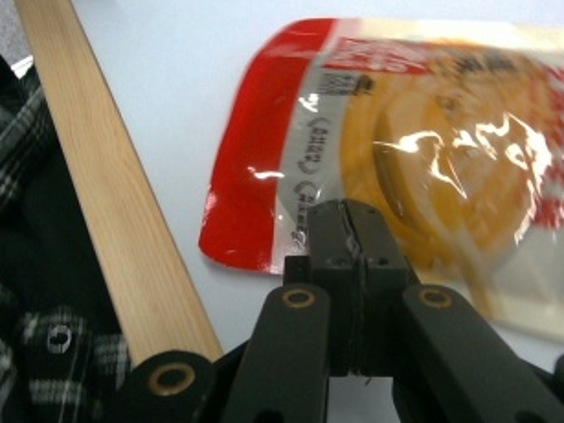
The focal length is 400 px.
[request] Between pixel (155, 405) and pixel (247, 263), how much farther out is the latter?
A: 4 inches
B: 2 inches
C: 3 inches
D: 6 inches
[reply] C
[request] Quick one: depth of pixel (441, 80)?
A: 5 inches
B: 2 inches
[reply] A
[request] What distance separates pixel (247, 263) from pixel (428, 392)?
A: 3 inches
B: 1 inch
[reply] A
[request] Distance of pixel (428, 392) from camera < 1.4 inches?
A: No
B: Yes
[reply] A
[request] What distance is pixel (94, 43) from the camera at?
A: 3 inches
B: 7 inches
[reply] B
[request] Depth to pixel (419, 263), please.
A: 7 inches
B: 4 inches
[reply] B
[request] What is the distance between the camera and pixel (135, 228)?
A: 5 inches
B: 8 inches
[reply] A
